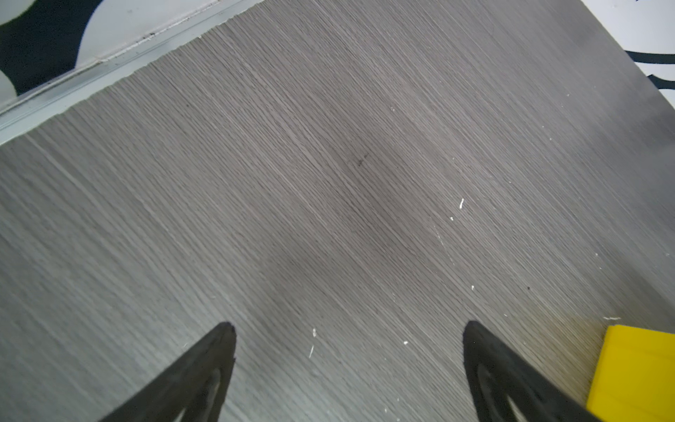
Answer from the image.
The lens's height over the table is 6.7 inches.
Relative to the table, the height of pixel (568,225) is 0.0 inches.
